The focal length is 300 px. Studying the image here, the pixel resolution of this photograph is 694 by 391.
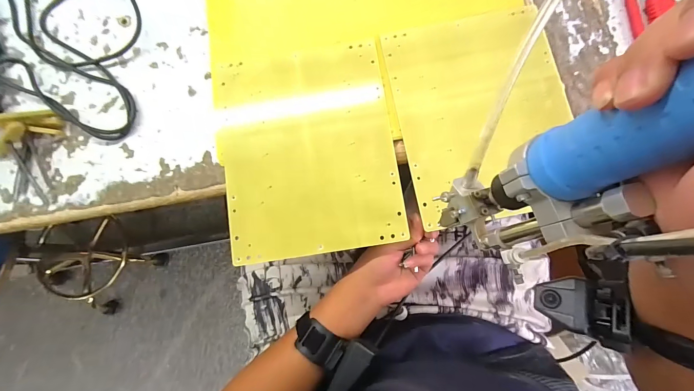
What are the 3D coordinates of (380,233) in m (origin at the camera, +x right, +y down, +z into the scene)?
(0.036, 0.041, 0.335)

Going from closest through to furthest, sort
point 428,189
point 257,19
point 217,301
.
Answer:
point 428,189, point 257,19, point 217,301

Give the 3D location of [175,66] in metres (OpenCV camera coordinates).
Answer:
(-0.215, -0.161, 0.381)

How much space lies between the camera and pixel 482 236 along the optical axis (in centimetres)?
24.8

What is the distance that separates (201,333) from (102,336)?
12.93 inches

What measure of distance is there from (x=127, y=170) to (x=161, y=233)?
0.908 meters

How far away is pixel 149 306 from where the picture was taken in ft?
3.516

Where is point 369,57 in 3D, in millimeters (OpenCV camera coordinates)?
(27, -166, 367)

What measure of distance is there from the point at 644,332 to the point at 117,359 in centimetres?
134.1

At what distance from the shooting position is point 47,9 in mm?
398

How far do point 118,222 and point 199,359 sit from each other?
54.2 cm

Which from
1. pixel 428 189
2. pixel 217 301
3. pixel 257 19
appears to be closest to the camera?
pixel 428 189

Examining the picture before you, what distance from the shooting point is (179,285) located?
3.549ft

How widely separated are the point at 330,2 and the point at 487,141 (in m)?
0.289

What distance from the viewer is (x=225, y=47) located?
374 millimetres

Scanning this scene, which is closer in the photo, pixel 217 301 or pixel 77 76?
pixel 77 76

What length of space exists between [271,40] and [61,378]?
4.448ft

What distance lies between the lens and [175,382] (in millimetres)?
1006

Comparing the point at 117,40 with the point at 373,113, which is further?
the point at 117,40

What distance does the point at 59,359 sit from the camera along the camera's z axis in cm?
104.0

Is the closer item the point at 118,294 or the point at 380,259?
the point at 380,259

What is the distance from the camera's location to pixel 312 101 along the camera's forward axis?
361mm

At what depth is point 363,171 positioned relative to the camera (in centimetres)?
34.7
